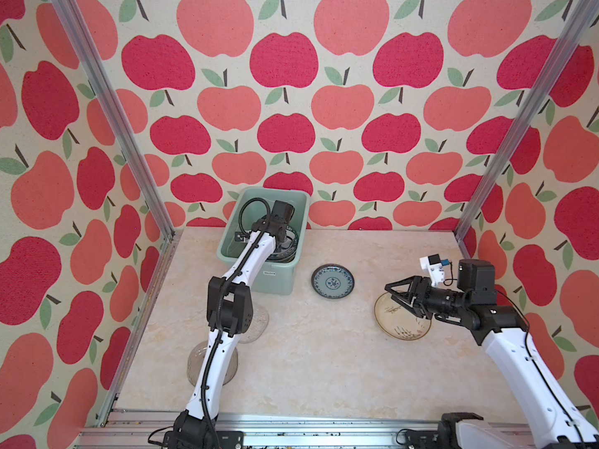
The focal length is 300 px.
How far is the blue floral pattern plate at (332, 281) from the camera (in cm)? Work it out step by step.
True span ≈ 15.9 cm
Endpoints: (310, 281), (355, 281)
Span in pixels = 355 − 310 = 45 px
Depth = focal length × true span / span in pixels = 300 × 15.9 / 45 = 106.0 cm
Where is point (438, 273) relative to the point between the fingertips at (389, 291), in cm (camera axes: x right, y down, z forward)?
10.4, -4.8, -4.1
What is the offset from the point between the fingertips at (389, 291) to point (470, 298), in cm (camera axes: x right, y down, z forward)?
11.0, -0.3, -16.1
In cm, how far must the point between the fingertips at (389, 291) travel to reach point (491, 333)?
25.8
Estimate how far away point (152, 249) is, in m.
1.152
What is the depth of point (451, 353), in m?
0.914
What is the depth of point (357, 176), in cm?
109.7
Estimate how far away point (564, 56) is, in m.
0.765
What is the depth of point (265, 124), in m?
0.959
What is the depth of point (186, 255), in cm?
117.3
